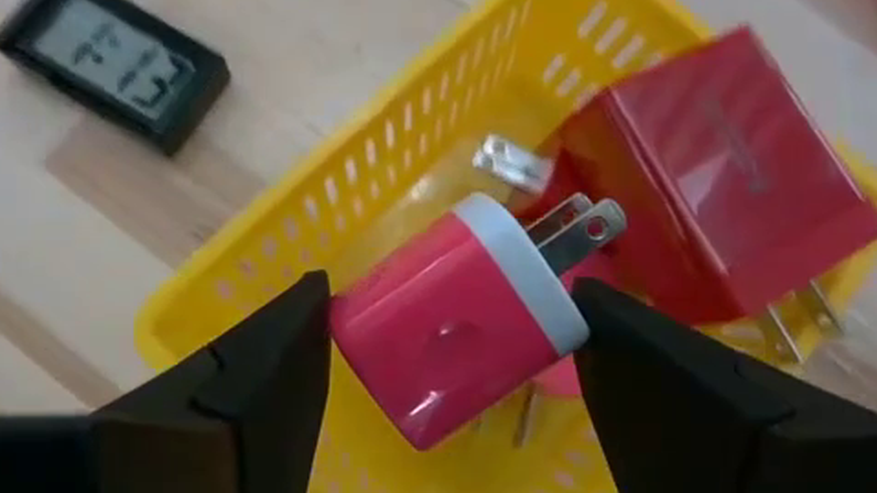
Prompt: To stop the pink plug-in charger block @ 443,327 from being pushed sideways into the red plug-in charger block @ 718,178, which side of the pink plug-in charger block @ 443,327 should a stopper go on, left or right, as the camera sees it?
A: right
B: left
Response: A

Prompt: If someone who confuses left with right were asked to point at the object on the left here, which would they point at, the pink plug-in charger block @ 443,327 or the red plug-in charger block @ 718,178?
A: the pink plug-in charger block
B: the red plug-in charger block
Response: B

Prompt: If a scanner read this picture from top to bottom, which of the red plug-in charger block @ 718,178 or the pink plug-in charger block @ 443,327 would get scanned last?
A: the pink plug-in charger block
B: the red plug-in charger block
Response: A

